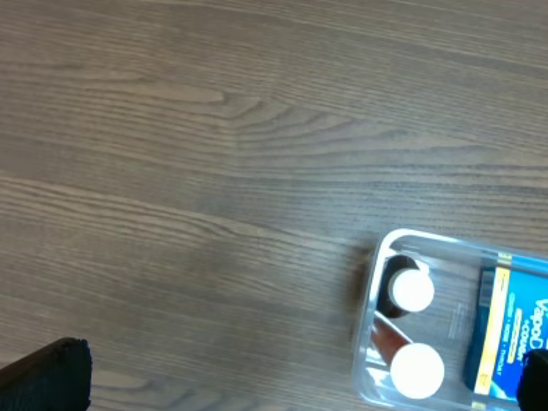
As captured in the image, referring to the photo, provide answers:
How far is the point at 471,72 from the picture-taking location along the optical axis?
447mm

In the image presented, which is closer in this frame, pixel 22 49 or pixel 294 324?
pixel 294 324

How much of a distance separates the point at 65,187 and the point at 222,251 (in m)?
0.163

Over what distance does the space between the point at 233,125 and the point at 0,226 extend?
0.241 metres

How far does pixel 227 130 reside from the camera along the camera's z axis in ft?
1.466

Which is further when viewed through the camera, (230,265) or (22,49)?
(22,49)

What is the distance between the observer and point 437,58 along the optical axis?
0.449 m

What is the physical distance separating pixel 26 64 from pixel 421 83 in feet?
1.297

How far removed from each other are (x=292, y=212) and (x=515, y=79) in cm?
26.7

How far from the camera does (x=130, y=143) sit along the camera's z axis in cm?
44.8

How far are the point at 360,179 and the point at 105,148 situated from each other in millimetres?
250

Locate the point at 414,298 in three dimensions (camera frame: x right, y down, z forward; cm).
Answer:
(9.9, 6.5, 31.0)

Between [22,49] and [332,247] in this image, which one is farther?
[22,49]

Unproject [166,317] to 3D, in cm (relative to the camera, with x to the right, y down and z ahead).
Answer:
(-9.9, 10.5, 42.7)

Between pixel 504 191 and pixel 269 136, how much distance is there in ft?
0.787

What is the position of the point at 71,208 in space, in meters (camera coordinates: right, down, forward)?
(-0.193, 0.003, 0.442)

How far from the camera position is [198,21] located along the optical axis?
0.462m

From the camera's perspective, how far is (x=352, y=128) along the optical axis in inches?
17.45

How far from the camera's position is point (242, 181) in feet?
1.444

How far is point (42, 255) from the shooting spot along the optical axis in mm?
438

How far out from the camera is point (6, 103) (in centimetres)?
45.7
